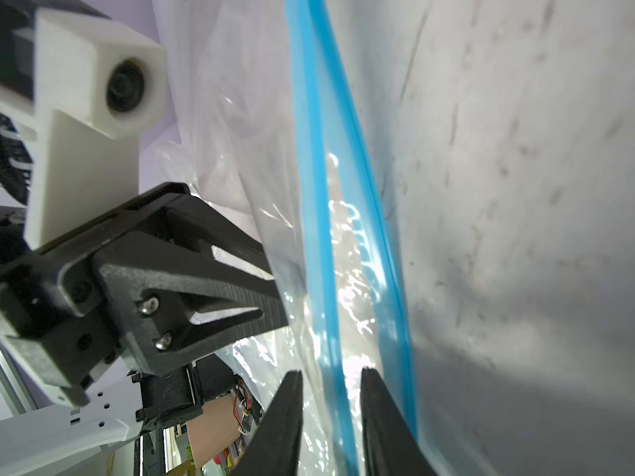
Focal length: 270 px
<question>what is distance of the spot at pixel x=283, y=313 to the camera</question>
<answer>12.2 cm</answer>
<question>Depth reading at the spot at pixel x=211, y=380?</question>
<answer>42.0 cm</answer>
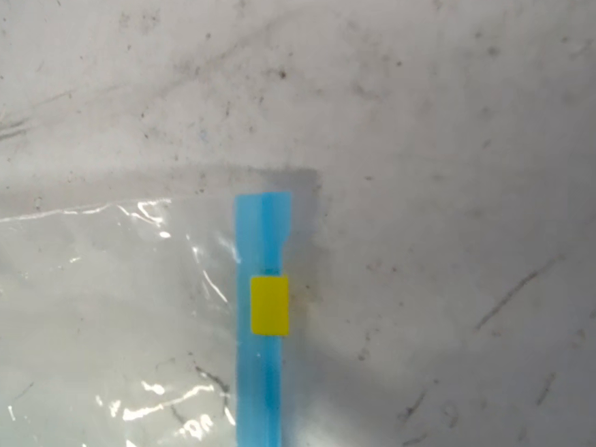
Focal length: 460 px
<question>what is distance of the spot at pixel x=513, y=189 to the camera</question>
<answer>11.8 cm</answer>
<question>Depth reading at the spot at pixel x=217, y=358?</question>
<answer>13.4 cm</answer>
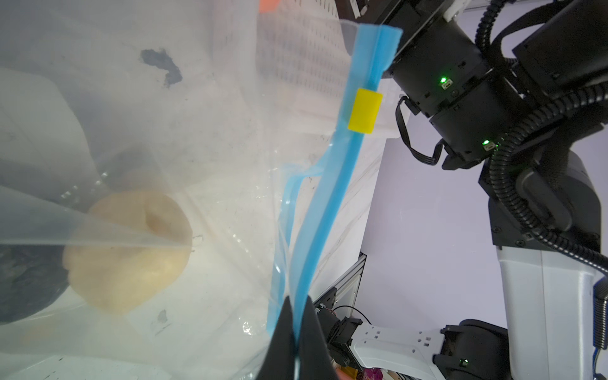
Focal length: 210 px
<question>what is distance of the spot at pixel x=138, y=47 to the camera</question>
<answer>16.4 cm</answer>
<question>Depth reading at the spot at pixel x=522, y=276?</question>
<answer>18.5 cm</answer>
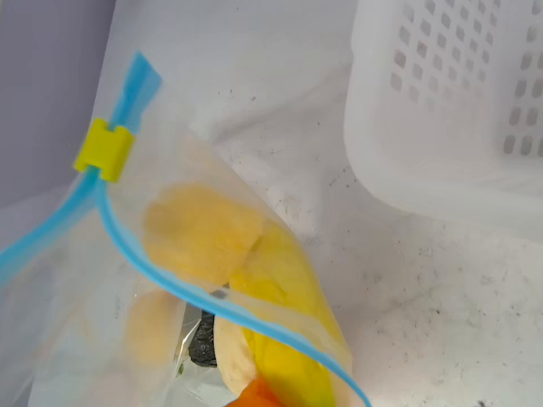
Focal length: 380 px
<question>what is distance of the spot at pixel x=406, y=157 to the camera</question>
<answer>15.7 cm</answer>
<question>Depth reading at the spot at pixel x=236, y=278?</question>
<answer>20.6 cm</answer>
